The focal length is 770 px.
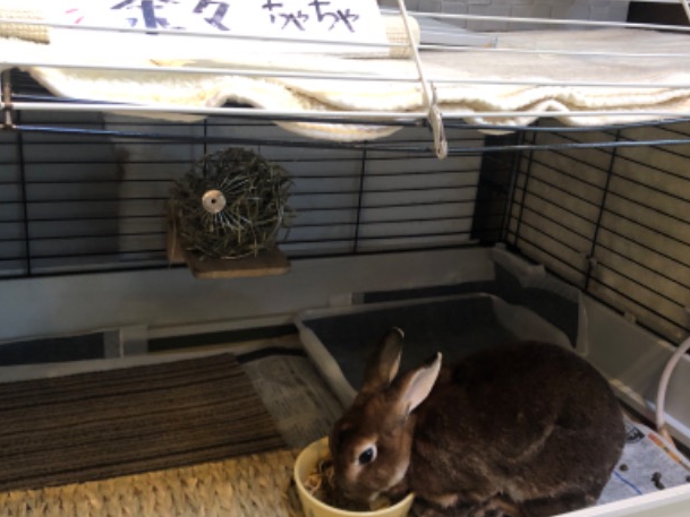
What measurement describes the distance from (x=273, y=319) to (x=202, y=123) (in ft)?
1.48

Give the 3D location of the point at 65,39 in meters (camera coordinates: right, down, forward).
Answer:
(-0.27, -0.21, 0.74)

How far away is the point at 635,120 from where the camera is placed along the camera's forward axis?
37.8 inches

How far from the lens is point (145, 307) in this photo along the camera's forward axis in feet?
5.24

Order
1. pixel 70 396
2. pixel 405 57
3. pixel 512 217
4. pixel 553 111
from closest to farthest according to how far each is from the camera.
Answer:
pixel 553 111
pixel 405 57
pixel 70 396
pixel 512 217

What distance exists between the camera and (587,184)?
171 cm

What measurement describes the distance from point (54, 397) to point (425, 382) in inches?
27.3

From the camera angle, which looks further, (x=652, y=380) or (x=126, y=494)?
(x=652, y=380)

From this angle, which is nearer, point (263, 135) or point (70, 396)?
point (70, 396)

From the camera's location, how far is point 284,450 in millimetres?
1275

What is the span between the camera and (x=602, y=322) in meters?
1.61

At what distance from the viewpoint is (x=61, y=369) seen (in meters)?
1.42

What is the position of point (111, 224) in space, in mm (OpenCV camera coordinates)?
(-508, -74, 1664)

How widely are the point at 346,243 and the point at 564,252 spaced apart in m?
0.52

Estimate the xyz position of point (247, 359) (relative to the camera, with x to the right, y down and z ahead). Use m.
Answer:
(-0.20, 0.20, 1.56)

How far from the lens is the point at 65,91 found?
28.2 inches

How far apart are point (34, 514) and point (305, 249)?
36.3 inches

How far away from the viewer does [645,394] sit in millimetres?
1501

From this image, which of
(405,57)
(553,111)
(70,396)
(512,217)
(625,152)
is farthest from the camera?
(512,217)

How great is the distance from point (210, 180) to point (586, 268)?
34.0 inches

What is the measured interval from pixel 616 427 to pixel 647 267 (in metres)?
0.52

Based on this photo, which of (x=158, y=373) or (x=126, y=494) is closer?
(x=126, y=494)

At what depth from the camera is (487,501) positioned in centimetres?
114
